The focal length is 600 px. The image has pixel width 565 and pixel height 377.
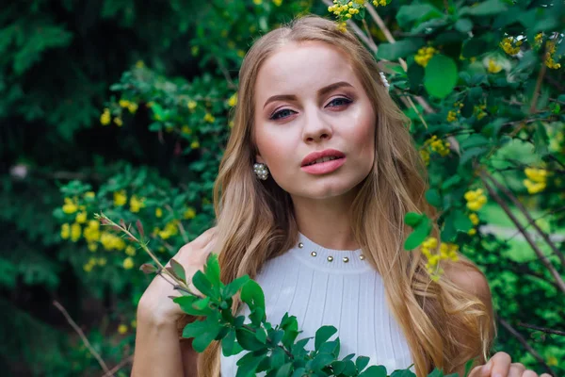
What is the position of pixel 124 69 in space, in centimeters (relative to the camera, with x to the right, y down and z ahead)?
(-126, -95, 475)

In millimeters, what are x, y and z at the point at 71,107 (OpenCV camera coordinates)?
(-1577, -600, 4441)

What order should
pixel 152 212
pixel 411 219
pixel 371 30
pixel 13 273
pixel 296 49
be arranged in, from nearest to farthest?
pixel 411 219 < pixel 296 49 < pixel 152 212 < pixel 371 30 < pixel 13 273

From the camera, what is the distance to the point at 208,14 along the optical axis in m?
4.13

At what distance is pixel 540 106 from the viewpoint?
902 mm

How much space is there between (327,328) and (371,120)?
62 centimetres

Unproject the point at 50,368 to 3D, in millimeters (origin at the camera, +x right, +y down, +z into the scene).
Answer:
(-1749, 1359, 4488)

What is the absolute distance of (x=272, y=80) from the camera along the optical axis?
1.58 metres

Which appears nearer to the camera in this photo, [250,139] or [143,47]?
[250,139]

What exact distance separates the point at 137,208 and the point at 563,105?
5.38 feet

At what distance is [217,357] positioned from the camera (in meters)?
1.67

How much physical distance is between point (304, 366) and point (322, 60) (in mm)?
805

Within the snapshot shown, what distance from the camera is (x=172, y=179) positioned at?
4762mm

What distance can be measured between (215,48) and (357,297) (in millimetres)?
1875

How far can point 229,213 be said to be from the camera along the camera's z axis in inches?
70.6

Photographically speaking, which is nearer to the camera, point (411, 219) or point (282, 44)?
point (411, 219)

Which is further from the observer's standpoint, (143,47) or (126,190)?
(143,47)

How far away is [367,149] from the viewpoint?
5.14ft

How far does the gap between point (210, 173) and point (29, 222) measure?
2561mm

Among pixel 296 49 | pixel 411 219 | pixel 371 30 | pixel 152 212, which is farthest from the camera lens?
pixel 371 30

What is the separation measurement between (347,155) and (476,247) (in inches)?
47.8

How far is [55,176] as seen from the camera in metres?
4.62

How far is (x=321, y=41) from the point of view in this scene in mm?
1595
